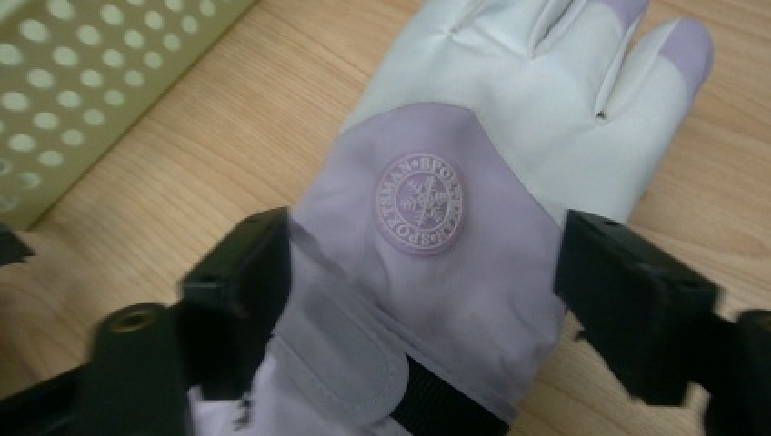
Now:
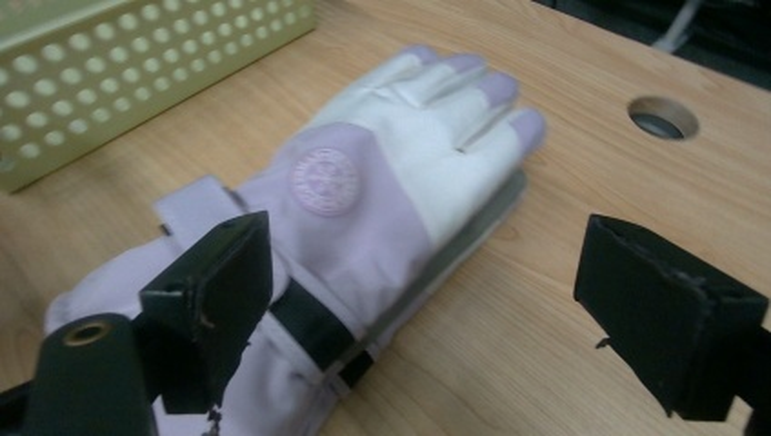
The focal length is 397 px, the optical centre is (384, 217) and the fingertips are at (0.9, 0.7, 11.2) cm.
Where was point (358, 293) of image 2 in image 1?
[503, 363]
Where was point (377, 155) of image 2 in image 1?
[480, 144]
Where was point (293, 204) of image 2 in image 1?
[387, 248]
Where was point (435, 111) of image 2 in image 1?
[552, 57]
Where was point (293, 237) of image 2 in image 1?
[397, 294]
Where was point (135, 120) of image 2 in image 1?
[135, 112]
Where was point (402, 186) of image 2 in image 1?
[525, 186]
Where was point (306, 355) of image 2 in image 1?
out of view
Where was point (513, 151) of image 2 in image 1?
[678, 101]
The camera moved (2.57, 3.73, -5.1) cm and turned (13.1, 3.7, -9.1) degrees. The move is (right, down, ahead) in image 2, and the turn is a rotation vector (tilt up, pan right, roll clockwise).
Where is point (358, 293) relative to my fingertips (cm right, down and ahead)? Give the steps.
In image 1: (503, 363)
Lens distortion: small
Without the rotation = (503, 363) rotated by (-13.1, -3.7, 9.1) degrees = (454, 492)
Parallax in y = 492 - 293 = 199 px
Pixels from centre = 492 - 217 = 275 px
Depth = (focal length * move down - pixels from centre * move ahead) / parallax = (397 * 3.73 - 275 * (-5.1)) / 199 = (1480.81 - (-1402.5)) / 199 = 2883.31 / 199 = 14.5 cm
Right of the camera = (x - centre x) * depth / focal length = (358 - 384) * 14.5 / 397 = -0.9 cm
Down from the camera = (y - centre y) * depth / focal length = (293 - 217) * 14.5 / 397 = 2.8 cm
Offset = (right, down, depth) - fingertips = (-0.9, 2.8, 14.5) - (0.9, 0.7, 11.2) = (-1.8, 2.1, 3.3) cm
If I closed now, would that point be between the fingertips? no
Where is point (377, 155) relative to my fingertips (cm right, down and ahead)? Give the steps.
In image 1: (480, 144)
Lens distortion: small
Without the rotation = (480, 144) rotated by (-13.1, -3.7, 9.1) degrees = (455, 249)
Parallax in y = 249 - 155 = 94 px
Pixels from centre = 249 - 217 = 32 px
Depth = (focal length * move down - pixels from centre * move ahead) / parallax = (397 * 3.73 - 32 * (-5.1)) / 94 = (1480.81 - (-163.2)) / 94 = 1644.01 / 94 = 17.5 cm
Right of the camera = (x - centre x) * depth / focal length = (377 - 384) * 17.5 / 397 = -0.3 cm
Down from the camera = (y - centre y) * depth / focal length = (155 - 217) * 17.5 / 397 = -2.7 cm
Offset = (right, down, depth) - fingertips = (-0.3, -2.7, 17.5) - (0.9, 0.7, 11.2) = (-1.2, -3.4, 6.3) cm
If I closed now, would that point be between the fingertips? no
